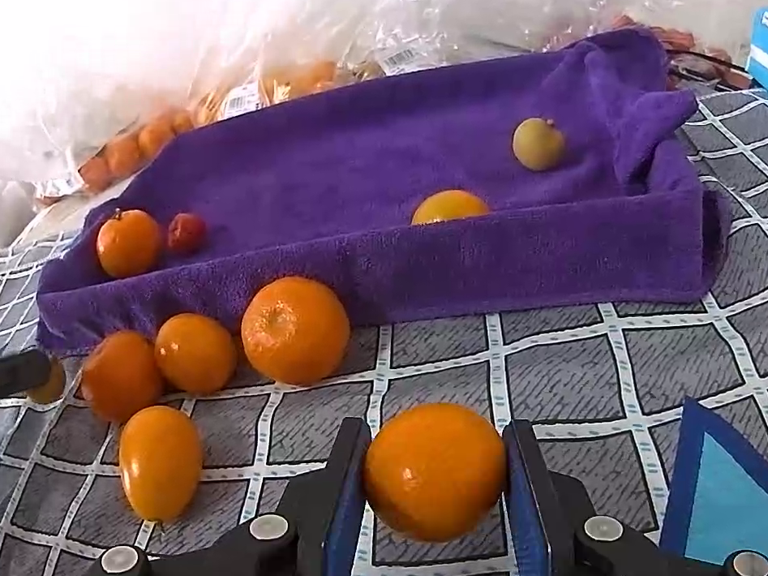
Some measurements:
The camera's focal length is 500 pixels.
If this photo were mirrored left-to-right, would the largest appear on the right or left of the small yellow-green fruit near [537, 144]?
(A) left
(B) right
B
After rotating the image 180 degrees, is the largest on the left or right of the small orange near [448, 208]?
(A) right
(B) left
A
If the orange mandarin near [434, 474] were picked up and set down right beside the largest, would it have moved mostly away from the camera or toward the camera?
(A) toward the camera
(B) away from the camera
B
